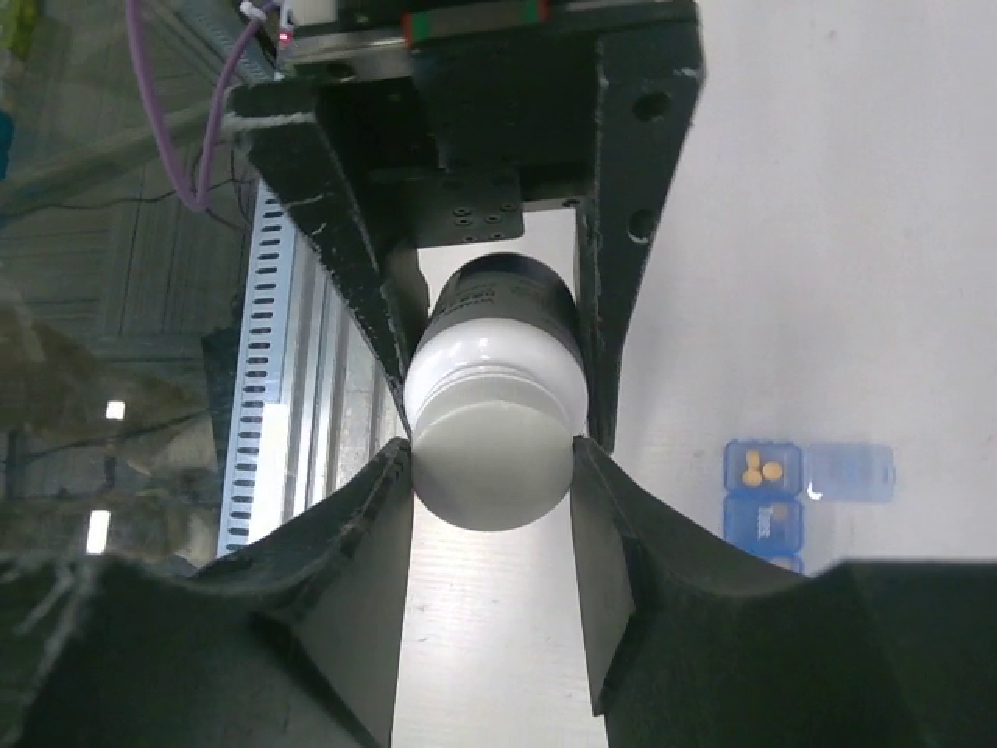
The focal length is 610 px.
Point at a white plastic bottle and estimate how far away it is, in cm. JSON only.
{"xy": [496, 393], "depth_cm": 13.4}
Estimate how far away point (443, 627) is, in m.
0.37
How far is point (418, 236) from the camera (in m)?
0.21
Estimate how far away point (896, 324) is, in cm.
33.4
